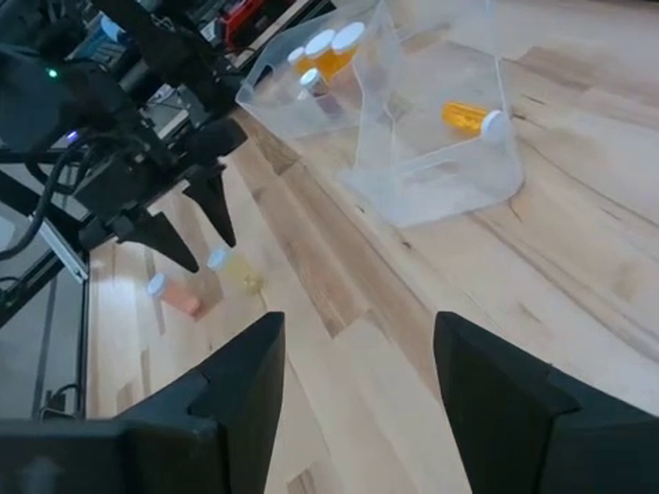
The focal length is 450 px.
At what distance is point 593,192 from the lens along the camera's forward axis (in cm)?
32.7

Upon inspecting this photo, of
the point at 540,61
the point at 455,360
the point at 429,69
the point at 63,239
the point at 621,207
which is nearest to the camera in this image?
the point at 455,360

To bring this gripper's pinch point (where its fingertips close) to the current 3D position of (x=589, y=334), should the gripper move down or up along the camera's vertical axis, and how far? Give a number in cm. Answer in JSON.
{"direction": "down", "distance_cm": 3.5}

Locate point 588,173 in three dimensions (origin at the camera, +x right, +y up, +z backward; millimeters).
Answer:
(196, 56, -339)

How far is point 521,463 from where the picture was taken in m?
0.065

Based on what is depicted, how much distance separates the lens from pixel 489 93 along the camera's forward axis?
0.446 meters

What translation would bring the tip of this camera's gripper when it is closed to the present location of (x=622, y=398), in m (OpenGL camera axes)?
(0.157, -0.066, -0.141)

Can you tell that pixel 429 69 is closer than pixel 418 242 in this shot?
No

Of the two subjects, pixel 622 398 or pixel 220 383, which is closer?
pixel 220 383

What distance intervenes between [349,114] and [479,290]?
0.298m

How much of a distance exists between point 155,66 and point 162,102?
0.418m

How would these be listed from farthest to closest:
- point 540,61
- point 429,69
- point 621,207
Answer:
point 429,69, point 540,61, point 621,207

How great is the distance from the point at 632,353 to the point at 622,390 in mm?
23

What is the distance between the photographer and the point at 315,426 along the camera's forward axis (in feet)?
1.135

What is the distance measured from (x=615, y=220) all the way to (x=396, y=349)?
17.9cm

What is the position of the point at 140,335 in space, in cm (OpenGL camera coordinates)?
(-24.3, -11.4, -55.6)

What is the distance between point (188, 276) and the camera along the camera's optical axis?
22.48 inches

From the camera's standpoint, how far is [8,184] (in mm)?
734

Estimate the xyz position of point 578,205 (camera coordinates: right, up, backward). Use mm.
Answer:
(182, 31, -328)

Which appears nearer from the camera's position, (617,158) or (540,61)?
(617,158)

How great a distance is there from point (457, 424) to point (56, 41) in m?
0.405

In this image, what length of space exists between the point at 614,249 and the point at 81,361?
2.094 feet

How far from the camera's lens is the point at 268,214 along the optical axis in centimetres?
54.5

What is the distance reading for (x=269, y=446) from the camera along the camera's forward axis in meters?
0.089

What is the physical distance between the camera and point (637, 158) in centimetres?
32.3

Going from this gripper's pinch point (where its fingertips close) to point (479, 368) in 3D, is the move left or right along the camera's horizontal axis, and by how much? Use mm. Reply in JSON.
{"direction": "right", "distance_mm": 19}

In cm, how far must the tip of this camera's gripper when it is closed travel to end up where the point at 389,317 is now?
26.2
